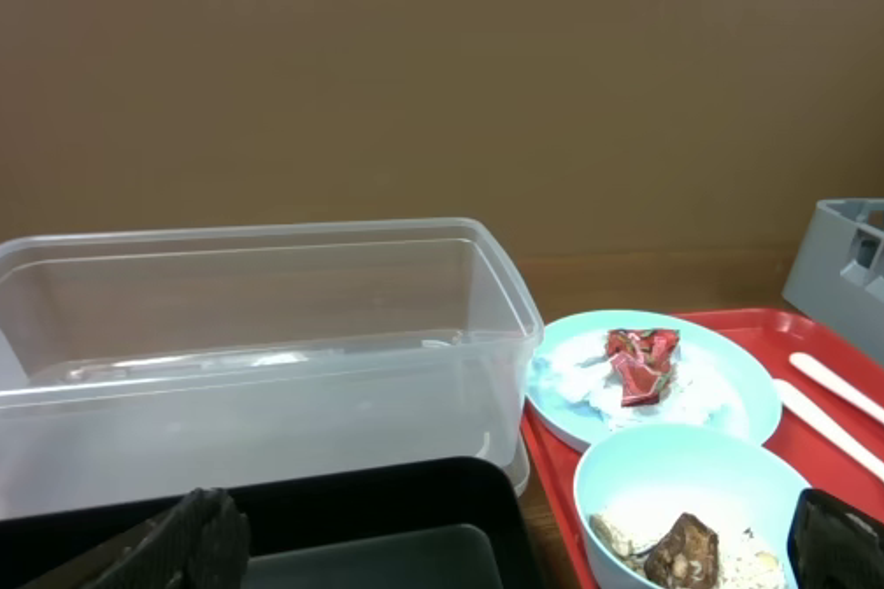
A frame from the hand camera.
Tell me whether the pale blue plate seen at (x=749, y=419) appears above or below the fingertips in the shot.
above

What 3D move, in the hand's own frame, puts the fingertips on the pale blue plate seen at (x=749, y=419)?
0.158 m right, 0.161 m down, 0.247 m forward

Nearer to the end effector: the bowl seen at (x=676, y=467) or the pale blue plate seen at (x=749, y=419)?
bowl

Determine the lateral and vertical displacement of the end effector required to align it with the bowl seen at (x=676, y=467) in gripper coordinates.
0.088 m right, 0.143 m down

